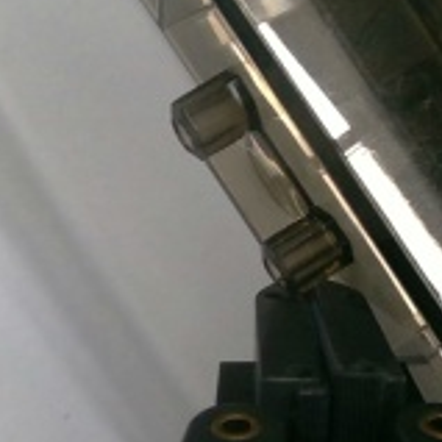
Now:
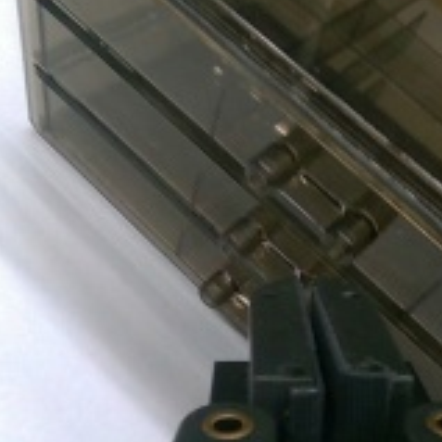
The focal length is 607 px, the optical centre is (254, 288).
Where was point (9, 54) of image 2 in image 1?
out of view
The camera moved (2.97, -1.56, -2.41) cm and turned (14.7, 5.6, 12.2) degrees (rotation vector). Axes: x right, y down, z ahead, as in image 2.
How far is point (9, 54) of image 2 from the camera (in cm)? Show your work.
In image 1: out of view, so can't triangulate
Estimated depth ≈ 25.4 cm
